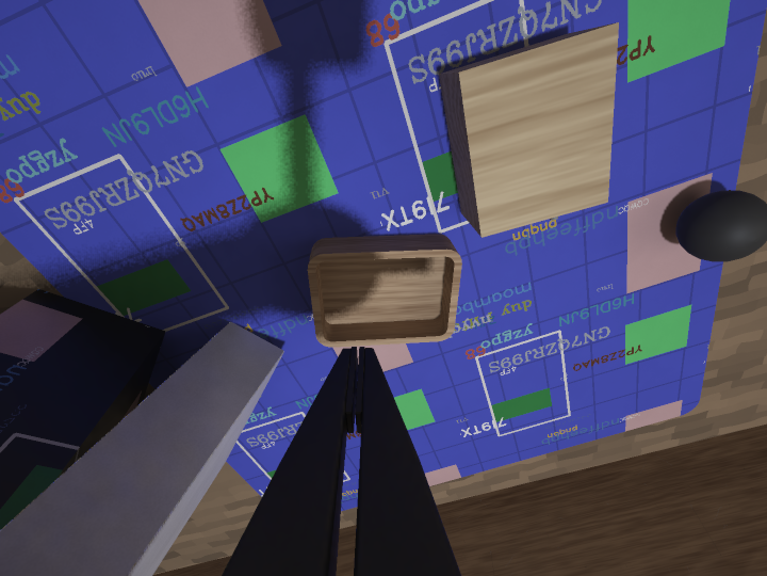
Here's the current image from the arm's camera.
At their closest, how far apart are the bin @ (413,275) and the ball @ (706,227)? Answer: 0.129 m.
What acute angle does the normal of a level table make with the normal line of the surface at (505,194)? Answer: 0 degrees.
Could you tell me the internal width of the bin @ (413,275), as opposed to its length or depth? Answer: 0.054 m.
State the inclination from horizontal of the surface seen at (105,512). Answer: 90 degrees.
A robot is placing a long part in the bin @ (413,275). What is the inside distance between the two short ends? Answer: 0.076 m.
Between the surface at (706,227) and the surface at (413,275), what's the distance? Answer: 0.159 m.
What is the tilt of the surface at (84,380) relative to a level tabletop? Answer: 90 degrees.
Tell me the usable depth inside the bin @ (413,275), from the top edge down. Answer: 0.018 m.
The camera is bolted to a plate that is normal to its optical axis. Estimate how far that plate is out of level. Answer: 30 degrees.
